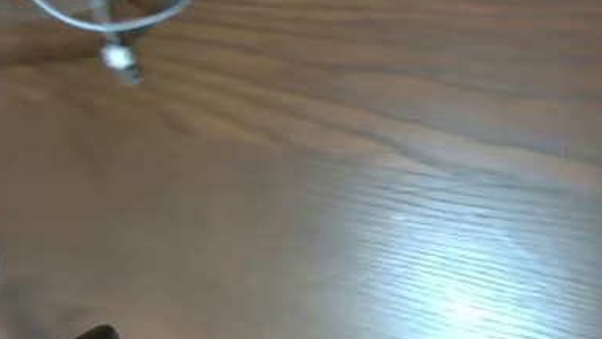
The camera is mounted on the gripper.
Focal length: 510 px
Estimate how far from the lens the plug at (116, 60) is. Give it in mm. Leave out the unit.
380
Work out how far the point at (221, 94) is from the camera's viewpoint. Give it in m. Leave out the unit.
0.339
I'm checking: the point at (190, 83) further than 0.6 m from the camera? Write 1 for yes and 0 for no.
0
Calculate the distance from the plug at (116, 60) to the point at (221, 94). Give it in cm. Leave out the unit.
9.4
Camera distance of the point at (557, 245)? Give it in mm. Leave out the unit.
248
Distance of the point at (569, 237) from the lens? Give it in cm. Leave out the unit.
24.3
